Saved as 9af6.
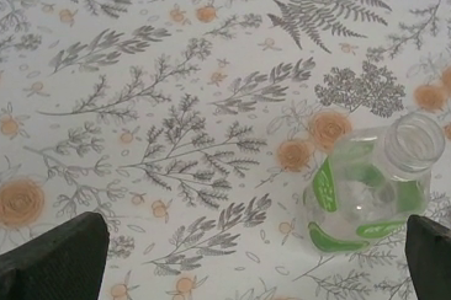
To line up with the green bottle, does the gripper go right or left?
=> right
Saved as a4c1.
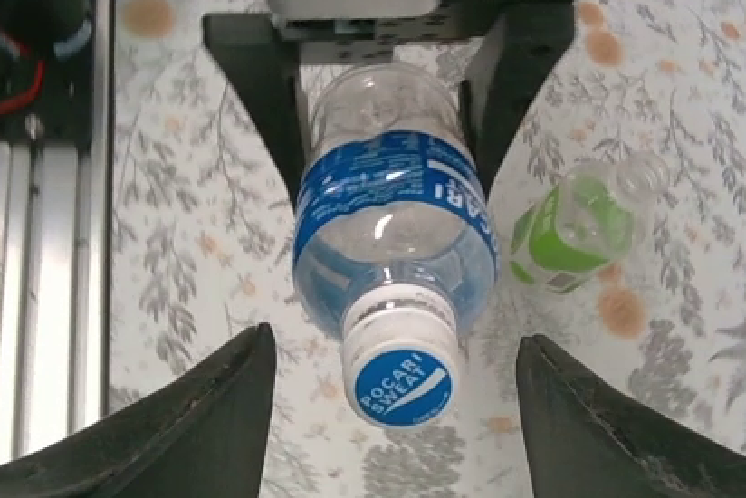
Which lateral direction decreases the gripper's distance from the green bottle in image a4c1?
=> right
